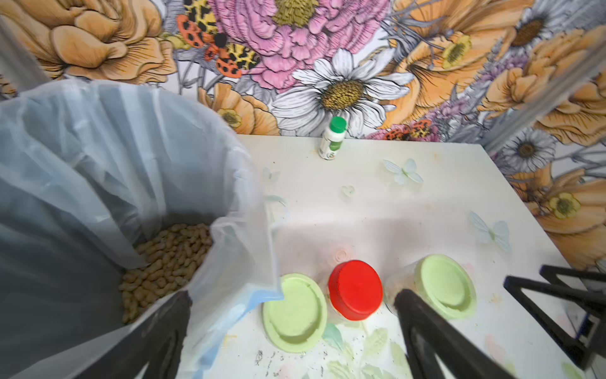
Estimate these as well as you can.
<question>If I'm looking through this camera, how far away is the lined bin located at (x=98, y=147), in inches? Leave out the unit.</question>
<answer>8.8</answer>
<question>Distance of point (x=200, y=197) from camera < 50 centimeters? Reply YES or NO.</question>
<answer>YES</answer>
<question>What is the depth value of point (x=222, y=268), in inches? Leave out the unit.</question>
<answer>5.4</answer>
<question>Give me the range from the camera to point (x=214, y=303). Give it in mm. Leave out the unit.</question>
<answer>139</answer>
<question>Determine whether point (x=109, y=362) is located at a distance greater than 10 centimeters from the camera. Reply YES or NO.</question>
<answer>NO</answer>
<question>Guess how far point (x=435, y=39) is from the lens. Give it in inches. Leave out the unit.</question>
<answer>17.4</answer>
